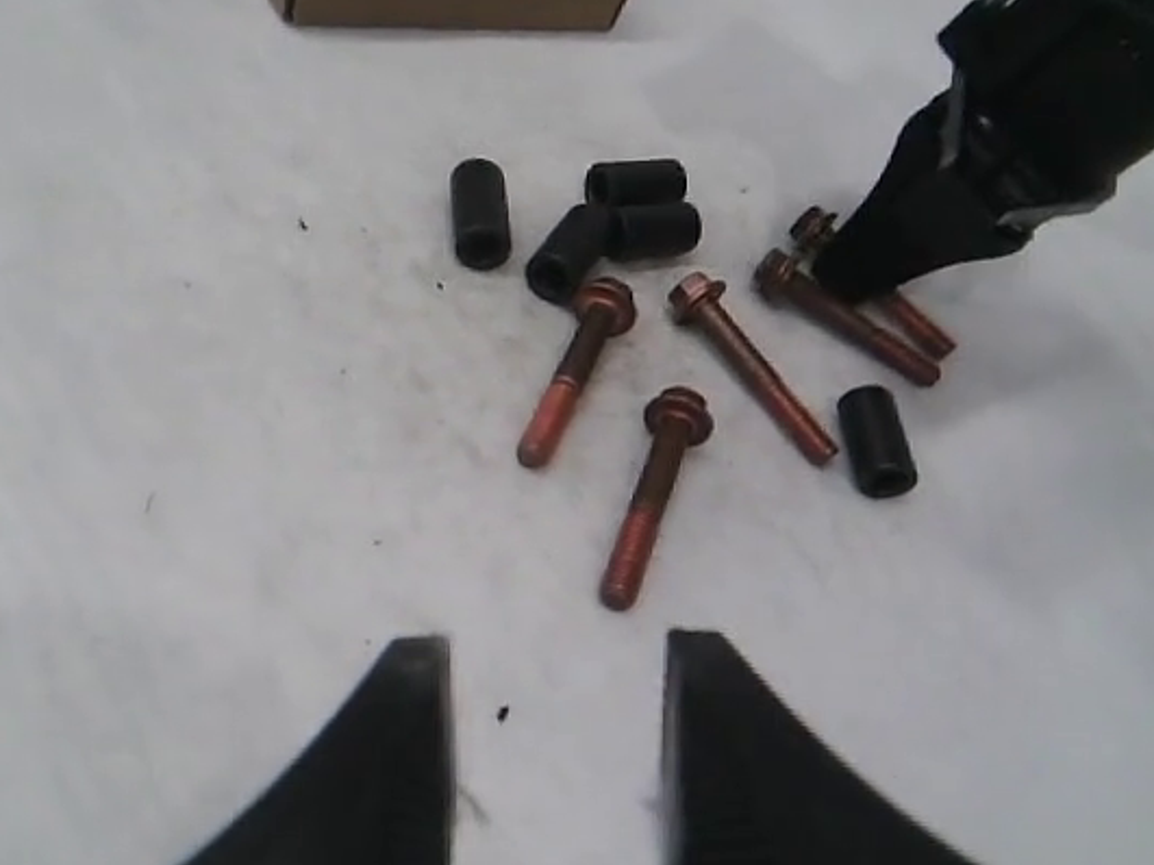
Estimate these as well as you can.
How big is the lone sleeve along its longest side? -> Approximately 3.4 cm.
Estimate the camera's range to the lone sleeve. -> Approximately 30.7 cm.
